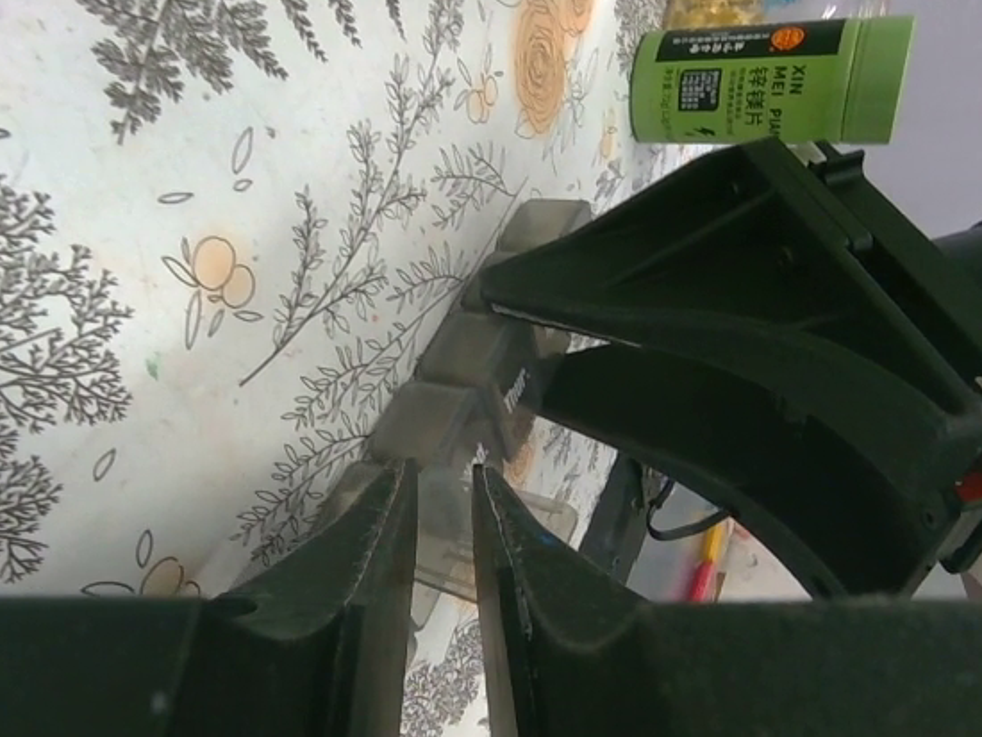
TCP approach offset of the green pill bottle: 196 millimeters
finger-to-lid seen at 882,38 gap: 257 millimeters
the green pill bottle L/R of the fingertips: Right
